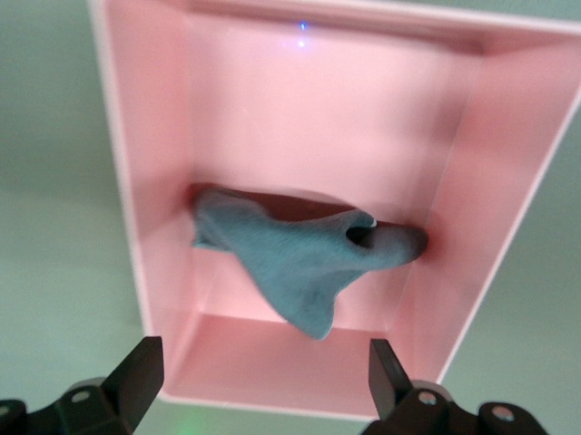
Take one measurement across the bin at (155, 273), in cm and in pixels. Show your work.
Physical span ~ 24.7 cm
Opposite edges: (124, 209), (526, 209)
Span in the image = 526 - 124 = 402 px
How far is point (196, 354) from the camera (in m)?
0.354
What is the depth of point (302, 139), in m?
0.295
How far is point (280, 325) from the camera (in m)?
0.396
